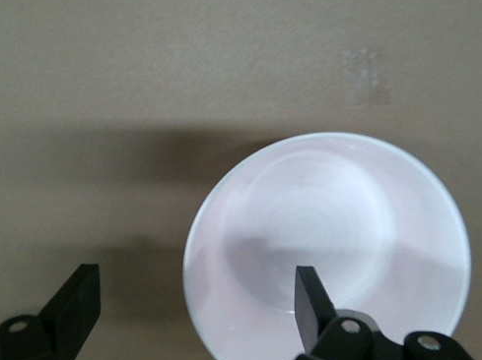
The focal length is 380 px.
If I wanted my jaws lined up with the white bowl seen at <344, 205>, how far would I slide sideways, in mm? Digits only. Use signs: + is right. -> +75
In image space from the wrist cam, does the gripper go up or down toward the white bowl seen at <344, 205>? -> up
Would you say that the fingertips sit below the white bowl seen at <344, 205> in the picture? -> yes
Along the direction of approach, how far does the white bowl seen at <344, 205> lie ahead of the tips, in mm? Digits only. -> 39
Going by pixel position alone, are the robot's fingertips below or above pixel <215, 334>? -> above
